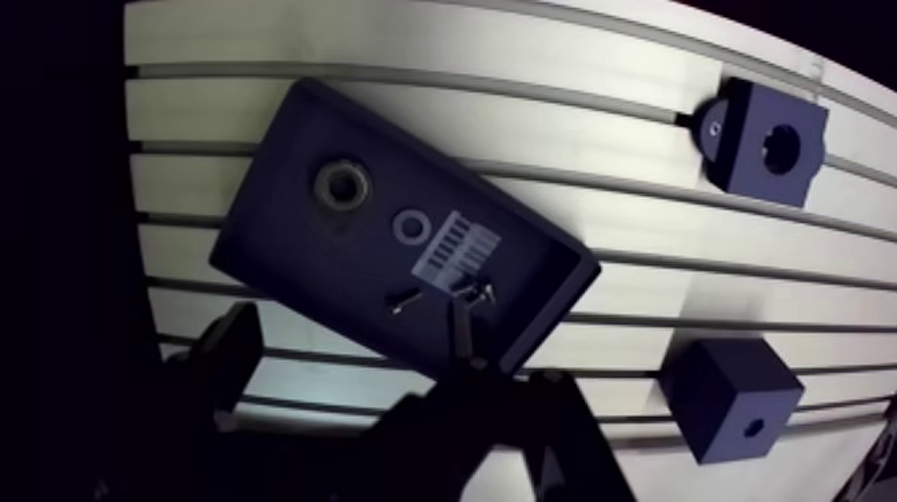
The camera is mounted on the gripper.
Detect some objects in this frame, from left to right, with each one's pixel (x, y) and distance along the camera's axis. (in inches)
metal ring: [342, 184], 11.7 in
dark blue tray: [350, 222], 12.2 in
metal ring: [409, 214], 12.0 in
dark blue block: [729, 399], 12.5 in
dark blue block: [754, 140], 10.8 in

